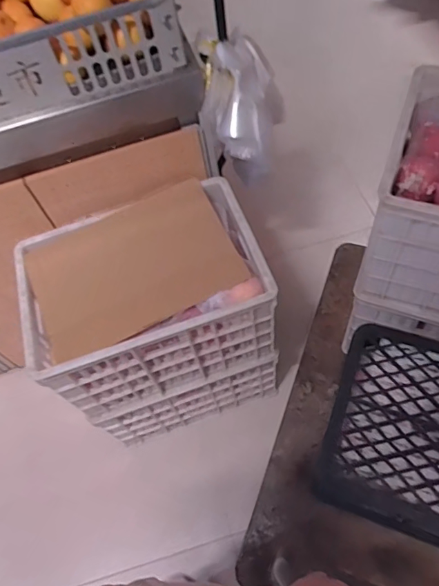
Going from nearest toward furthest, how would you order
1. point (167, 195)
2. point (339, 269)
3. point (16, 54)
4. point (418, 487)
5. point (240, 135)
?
point (16, 54)
point (418, 487)
point (240, 135)
point (167, 195)
point (339, 269)

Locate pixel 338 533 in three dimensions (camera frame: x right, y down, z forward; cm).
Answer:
(26.9, 54.1, 104.1)

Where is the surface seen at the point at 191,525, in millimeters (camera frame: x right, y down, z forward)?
(-83, 687, 1364)

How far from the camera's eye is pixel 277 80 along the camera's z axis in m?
1.661

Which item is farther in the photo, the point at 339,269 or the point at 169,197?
the point at 339,269

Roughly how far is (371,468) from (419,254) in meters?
0.406

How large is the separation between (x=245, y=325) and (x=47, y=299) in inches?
17.02

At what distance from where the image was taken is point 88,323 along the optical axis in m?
0.998

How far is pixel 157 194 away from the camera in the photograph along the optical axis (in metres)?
1.034

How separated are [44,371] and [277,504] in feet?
2.104

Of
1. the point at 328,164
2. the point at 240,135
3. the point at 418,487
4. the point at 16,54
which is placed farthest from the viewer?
the point at 328,164

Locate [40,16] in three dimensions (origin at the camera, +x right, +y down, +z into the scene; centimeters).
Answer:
(-31.5, -48.5, 81.1)

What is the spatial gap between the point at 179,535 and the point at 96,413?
20.13 inches

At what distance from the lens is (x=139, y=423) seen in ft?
4.201

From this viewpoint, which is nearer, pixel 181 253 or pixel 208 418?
pixel 181 253

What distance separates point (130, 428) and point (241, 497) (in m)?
0.406

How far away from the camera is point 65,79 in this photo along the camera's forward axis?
0.815 meters

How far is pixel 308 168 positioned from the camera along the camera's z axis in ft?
5.816

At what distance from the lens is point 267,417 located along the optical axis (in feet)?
4.735

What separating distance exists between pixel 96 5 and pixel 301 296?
3.999ft

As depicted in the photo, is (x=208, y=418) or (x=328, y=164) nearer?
(x=208, y=418)

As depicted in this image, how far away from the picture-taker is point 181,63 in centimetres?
85.0

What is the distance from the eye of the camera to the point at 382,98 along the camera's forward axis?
177.0 centimetres
